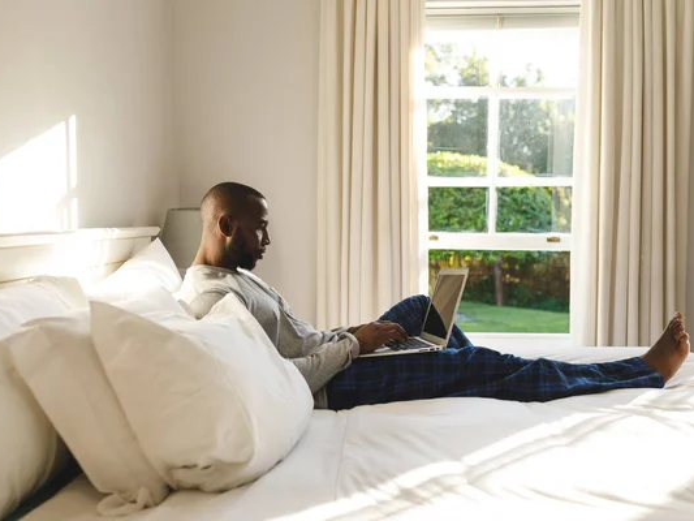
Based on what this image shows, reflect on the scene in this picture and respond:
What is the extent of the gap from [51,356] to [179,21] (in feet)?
9.88

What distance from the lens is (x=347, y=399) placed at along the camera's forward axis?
6.79 feet

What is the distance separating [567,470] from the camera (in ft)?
4.52

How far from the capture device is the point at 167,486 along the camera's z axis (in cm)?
136

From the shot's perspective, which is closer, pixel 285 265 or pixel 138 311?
pixel 138 311

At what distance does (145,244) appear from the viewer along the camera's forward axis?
305 centimetres

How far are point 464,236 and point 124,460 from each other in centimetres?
296

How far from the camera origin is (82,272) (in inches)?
91.1

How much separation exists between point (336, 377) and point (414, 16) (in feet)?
7.57

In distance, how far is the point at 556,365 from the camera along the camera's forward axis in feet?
7.12

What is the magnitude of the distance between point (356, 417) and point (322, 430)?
130mm

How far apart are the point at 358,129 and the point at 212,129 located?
750 millimetres

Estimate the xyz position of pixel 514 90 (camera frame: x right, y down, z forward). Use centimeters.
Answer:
(87, -88, 406)

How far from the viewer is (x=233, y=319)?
167 cm

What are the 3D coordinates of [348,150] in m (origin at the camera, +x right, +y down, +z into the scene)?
(0.01, -0.54, 3.85)

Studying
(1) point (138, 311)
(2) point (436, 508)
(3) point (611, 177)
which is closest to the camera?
(2) point (436, 508)

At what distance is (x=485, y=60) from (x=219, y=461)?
3.22 meters

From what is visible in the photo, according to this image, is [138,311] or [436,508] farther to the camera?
[138,311]

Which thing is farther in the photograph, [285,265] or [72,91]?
[285,265]

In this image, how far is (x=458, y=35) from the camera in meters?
4.06

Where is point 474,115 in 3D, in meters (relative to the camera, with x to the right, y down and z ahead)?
(0.66, -0.76, 4.09)

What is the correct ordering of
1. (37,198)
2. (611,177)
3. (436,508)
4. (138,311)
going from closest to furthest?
(436,508), (138,311), (37,198), (611,177)

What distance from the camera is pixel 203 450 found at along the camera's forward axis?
129cm
